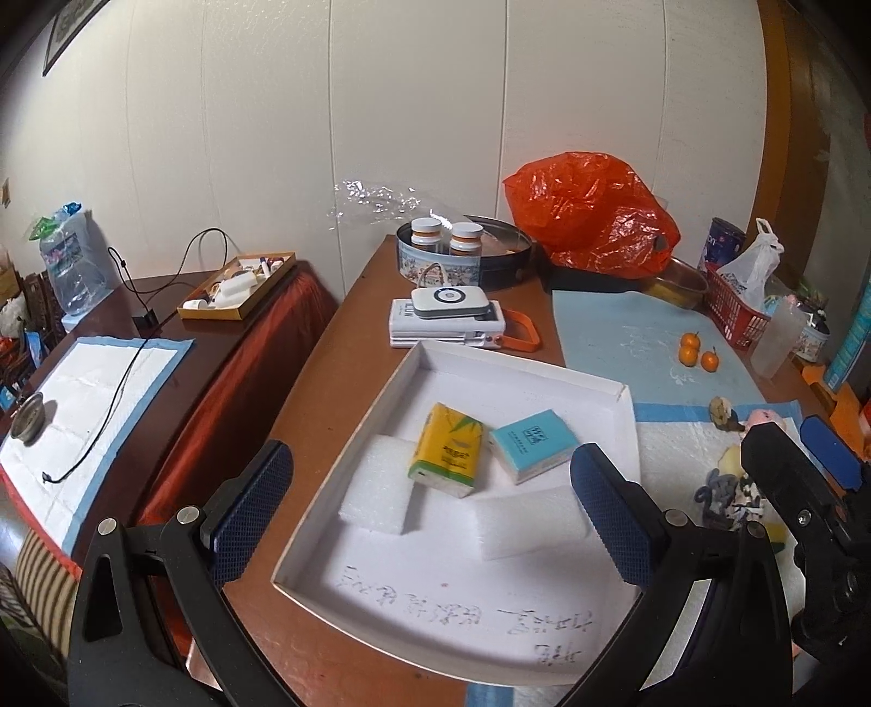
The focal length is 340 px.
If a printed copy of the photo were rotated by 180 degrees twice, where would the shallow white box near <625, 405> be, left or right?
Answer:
right
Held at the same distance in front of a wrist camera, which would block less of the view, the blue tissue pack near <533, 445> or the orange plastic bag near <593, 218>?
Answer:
the blue tissue pack
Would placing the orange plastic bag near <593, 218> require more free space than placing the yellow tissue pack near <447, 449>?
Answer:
yes
